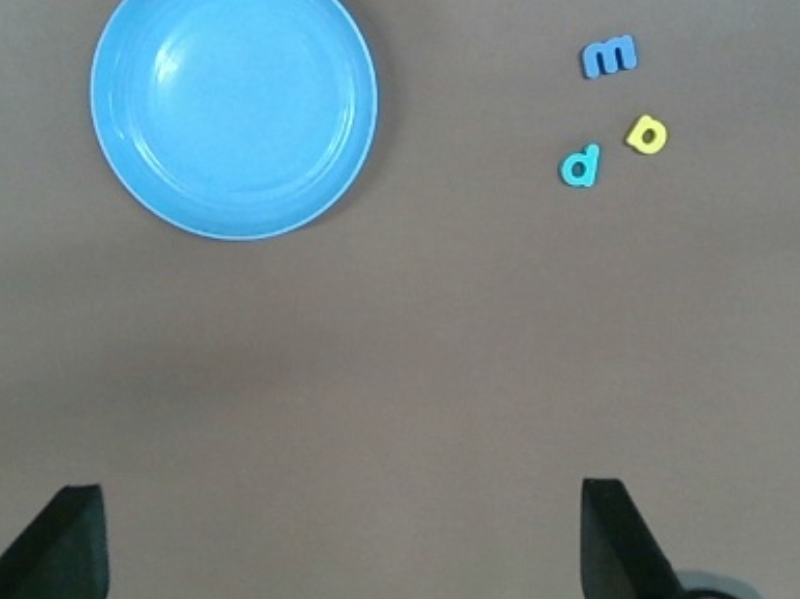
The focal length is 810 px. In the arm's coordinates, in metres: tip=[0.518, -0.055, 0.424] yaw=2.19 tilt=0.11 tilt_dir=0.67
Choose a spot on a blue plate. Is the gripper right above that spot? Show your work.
Blue plate: pixel (233, 69)
Spot straight below the gripper: (380, 163)
Offset right in the picture ~ -0.102 m
Offset up in the picture ~ 0.070 m
Picture right, in the arm's axes = (cos(yaw), sin(yaw)) = (cos(2.19), sin(2.19)) = (-0.580, 0.814)
Picture up, in the arm's axes = (-sin(yaw), cos(yaw)) = (-0.814, -0.580)
Move = offset right * picture right + offset up * picture up = -0.102 * (-0.580, 0.814) + 0.070 * (-0.814, -0.580) = (0.002, -0.124) m
Goal = tip + move = (0.518, -0.055) + (0.002, -0.124) = (0.520, -0.179) m
Distance to move = sqrt(0.002**2 + (-0.124)**2) = 0.124 m
Lined up (within 0.02 m)? 0.124 >= 0.02, so no
